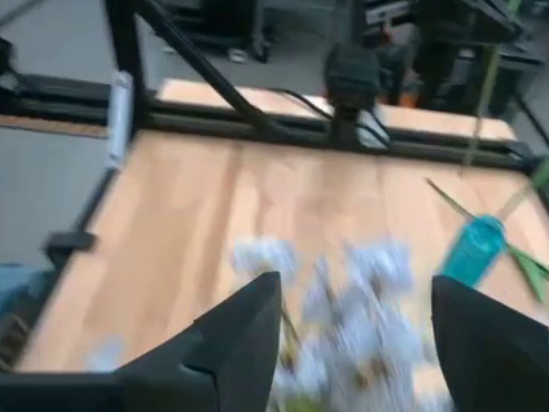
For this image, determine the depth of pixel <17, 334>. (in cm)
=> Looks like 45.1 cm.
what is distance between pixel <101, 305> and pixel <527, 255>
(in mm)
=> Close to 588 mm.
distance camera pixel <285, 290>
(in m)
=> That's 0.539 m.
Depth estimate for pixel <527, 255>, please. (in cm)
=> Approximately 58.6 cm.
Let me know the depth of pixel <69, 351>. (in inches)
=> Roughly 18.6 in from the viewpoint.
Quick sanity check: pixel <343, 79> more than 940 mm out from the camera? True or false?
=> False
